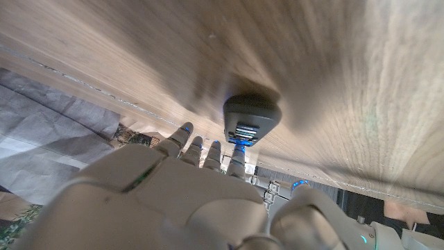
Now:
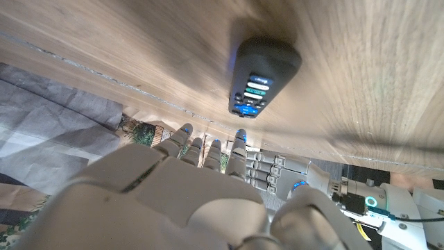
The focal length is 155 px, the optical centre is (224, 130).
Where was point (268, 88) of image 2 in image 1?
[255, 132]
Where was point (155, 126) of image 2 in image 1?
[150, 138]
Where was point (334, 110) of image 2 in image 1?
[324, 147]
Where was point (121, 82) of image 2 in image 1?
[119, 99]
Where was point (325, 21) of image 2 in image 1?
[308, 84]
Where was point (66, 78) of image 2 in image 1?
[66, 88]
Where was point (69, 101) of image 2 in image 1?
[66, 108]
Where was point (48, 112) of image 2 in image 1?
[44, 118]
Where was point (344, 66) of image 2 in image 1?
[330, 117]
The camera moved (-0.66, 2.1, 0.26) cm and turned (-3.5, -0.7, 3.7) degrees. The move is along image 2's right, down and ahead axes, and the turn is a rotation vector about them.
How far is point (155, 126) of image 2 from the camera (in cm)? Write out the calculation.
In image 1: (150, 138)
Lens distortion: small
Corrected for the turn = (150, 138) rotated by (3.5, 0.7, -3.7) degrees = (153, 133)
Shift in y = 133 - 126 = 7 px, too small to triangulate
Depth: about 57.0 cm
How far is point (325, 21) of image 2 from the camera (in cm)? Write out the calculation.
In image 1: (308, 84)
Lens distortion: small, but non-square pixels can throw off triangulation
Depth: about 8.1 cm
